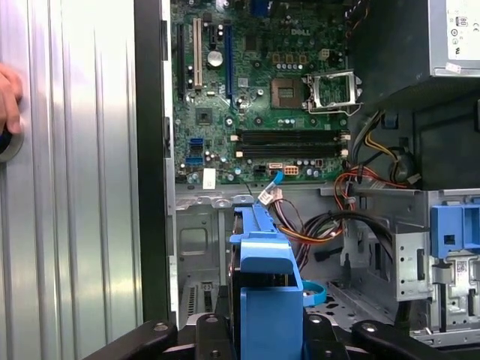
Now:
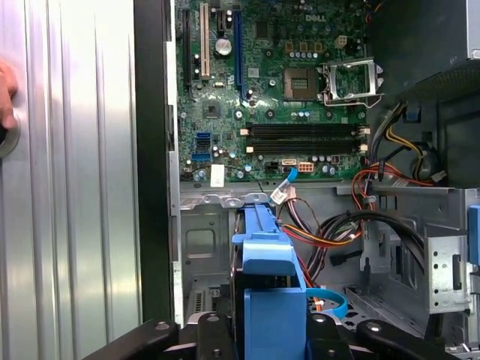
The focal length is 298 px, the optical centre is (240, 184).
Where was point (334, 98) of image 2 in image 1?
[318, 106]
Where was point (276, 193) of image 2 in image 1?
[263, 195]
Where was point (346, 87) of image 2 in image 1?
[328, 96]
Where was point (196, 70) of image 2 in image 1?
[190, 80]
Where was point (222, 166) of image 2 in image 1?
[213, 170]
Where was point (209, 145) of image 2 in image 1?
[202, 150]
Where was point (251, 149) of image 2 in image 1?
[241, 154]
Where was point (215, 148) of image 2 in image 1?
[207, 152]
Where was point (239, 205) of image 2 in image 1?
[228, 205]
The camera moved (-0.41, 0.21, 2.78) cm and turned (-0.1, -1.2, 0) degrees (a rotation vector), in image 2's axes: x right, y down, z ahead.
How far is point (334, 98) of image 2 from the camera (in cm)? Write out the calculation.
In image 1: (318, 106)
Lens distortion: small
With the camera's turn undone = (318, 106) rotated by (0.1, 1.2, 0) degrees = (325, 105)
Parallax in x = 325 - 334 = -9 px, too small to triangulate
Depth by eye ~ 36.2 cm
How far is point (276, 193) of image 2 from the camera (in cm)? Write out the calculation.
In image 1: (263, 195)
Lens distortion: small
With the camera's turn undone = (263, 195) rotated by (0.1, 1.2, 0) degrees = (269, 194)
Parallax in x = 269 - 276 = -7 px, too small to triangulate
Depth by eye ~ 31.5 cm
